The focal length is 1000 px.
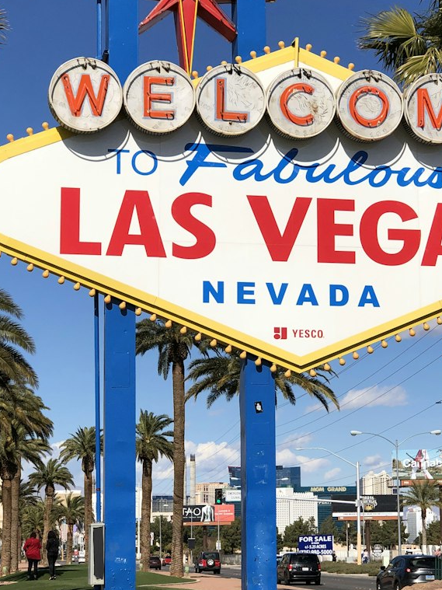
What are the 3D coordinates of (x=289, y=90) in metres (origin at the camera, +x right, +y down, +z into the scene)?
(0.82, -2.46, 11.98)

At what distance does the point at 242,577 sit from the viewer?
12.1m

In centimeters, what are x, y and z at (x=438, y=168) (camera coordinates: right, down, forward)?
(271, -158, 1228)

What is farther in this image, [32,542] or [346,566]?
[346,566]

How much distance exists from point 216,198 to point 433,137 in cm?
279

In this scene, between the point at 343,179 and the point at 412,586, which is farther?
the point at 412,586

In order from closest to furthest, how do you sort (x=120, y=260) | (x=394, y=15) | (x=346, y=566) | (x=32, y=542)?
(x=120, y=260), (x=394, y=15), (x=32, y=542), (x=346, y=566)

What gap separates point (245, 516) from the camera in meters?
11.7

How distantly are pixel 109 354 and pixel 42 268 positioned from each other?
1.27 metres

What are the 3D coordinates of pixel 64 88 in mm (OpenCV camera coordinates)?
(-1786, -2372, 11574)

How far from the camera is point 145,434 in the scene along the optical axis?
65.1 metres

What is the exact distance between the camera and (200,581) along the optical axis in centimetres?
4356

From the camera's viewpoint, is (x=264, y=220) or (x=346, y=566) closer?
(x=264, y=220)

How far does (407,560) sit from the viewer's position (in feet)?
115

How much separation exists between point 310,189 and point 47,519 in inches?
2794

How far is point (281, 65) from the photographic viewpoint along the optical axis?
40.7ft

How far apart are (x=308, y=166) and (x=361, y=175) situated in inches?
26.4

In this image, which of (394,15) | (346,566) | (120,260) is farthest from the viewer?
(346,566)

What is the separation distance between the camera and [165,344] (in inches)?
1783

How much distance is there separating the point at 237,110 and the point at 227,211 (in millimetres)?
1192

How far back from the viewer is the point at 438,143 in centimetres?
1216

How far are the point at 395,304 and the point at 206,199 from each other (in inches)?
102

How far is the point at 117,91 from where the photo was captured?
11695 mm
